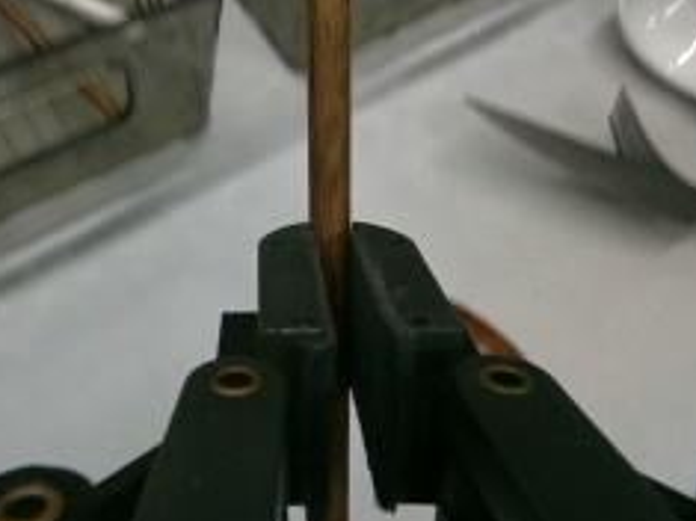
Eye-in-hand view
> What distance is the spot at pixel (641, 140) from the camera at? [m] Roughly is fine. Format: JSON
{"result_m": 0.27}
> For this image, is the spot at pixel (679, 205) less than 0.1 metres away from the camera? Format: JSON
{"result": false}
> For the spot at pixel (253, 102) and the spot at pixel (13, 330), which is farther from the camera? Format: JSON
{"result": "spot at pixel (253, 102)"}
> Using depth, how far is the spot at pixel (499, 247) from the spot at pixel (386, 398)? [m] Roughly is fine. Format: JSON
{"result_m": 0.18}
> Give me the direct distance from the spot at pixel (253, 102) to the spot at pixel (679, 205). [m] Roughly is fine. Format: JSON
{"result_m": 0.17}
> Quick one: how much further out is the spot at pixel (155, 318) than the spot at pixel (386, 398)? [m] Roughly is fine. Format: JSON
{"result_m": 0.13}
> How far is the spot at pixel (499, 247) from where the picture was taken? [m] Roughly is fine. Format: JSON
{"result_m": 0.25}
